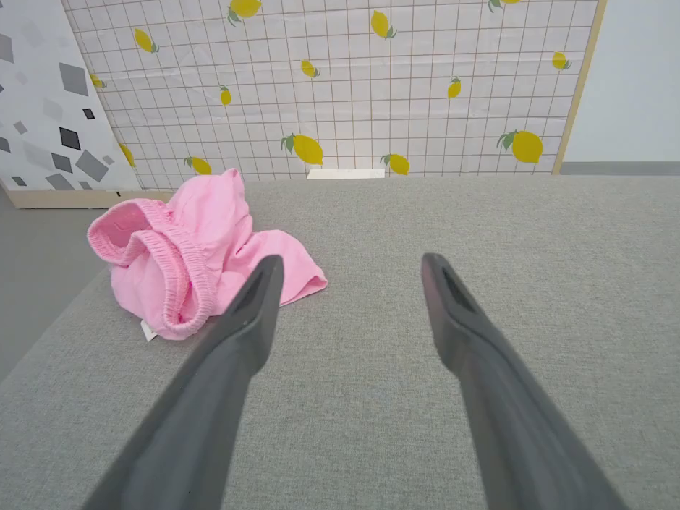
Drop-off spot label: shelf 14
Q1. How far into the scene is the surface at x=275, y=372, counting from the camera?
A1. Approximately 0.260m

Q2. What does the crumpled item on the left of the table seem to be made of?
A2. Soft fabric

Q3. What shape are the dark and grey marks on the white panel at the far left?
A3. Four-sided, like tilted squares

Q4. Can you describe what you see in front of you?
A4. A crumpled pink cloth item lies on a grey surface between my gripper and a white backdrop printed with a grid and lemons.

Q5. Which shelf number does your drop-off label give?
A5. The label gives shelf 14.

